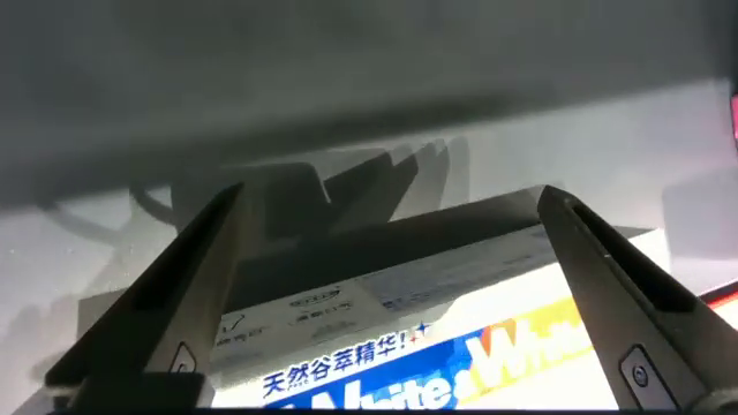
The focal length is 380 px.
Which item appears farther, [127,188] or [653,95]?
[653,95]

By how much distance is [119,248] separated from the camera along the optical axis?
0.489ft

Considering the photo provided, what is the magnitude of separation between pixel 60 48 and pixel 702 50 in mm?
318

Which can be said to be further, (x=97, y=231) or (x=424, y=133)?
(x=424, y=133)

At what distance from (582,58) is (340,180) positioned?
14.4 cm

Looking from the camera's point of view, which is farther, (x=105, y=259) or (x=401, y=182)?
(x=401, y=182)

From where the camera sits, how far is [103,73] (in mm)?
145

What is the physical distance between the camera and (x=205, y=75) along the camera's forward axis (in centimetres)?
15.5

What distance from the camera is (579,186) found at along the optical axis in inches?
8.11

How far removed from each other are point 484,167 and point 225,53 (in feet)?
0.423

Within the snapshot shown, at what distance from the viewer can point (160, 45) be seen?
0.493 feet

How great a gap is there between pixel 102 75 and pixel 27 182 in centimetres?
4.8

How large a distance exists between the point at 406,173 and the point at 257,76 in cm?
7.8

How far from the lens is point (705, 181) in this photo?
0.231m

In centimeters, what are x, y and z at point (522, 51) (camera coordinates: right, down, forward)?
(7.8, -8.2, 18.9)

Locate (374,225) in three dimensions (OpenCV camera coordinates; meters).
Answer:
(0.003, 0.005, 0.179)

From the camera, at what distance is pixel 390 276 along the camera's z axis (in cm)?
16.6

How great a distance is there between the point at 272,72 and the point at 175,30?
0.040 metres

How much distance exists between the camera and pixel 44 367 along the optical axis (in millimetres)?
145

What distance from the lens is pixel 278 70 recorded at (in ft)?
0.531

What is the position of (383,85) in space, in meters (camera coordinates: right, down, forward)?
(0.007, -0.059, 0.173)
